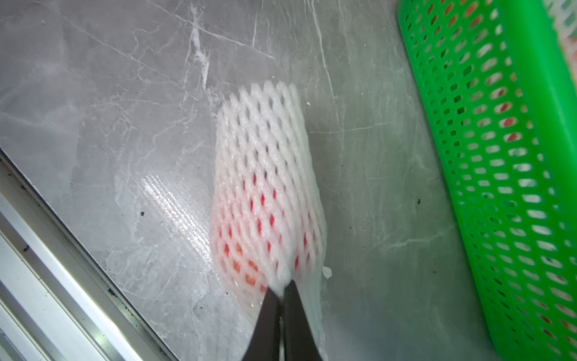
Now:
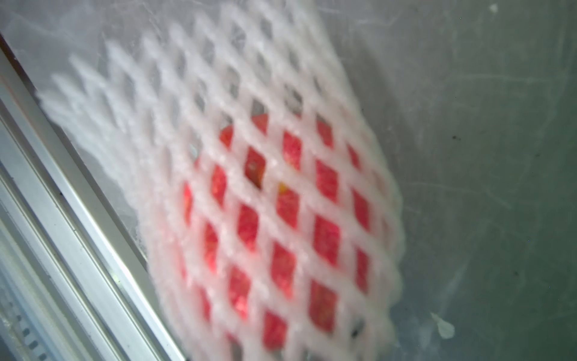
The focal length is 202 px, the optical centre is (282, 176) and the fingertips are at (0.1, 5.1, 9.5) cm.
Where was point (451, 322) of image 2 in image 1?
[328, 267]
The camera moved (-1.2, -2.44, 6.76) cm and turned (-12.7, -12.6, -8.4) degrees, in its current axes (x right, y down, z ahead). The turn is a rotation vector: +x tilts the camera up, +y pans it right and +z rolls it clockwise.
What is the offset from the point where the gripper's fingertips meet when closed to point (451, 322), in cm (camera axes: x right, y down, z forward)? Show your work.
Same point in image 1: (328, 267)
Lens distortion: small
Without the rotation = (328, 267) rotated by (12.7, 12.6, 8.4) degrees = (361, 230)
Shift in y = 230 - 322 = -92 px
Pixels from centre = 230 - 176 = 54 px
Depth = (focal length · move down - pixels from centre · move ahead) / shift = (202 · (-2.44) - 54 · 6.76) / (-92) = (-492.88 - 365.04) / (-92) = -857.92 / (-92) = 9.3 cm
Right of the camera ≈ 7.8 cm
Down from the camera ≈ 6.3 cm
From the fingertips = (right, down, depth) - fingertips = (7.8, 6.3, 9.3) - (0.1, 5.1, 9.5) = (7.7, 1.2, -0.2) cm
Between the fingers? no
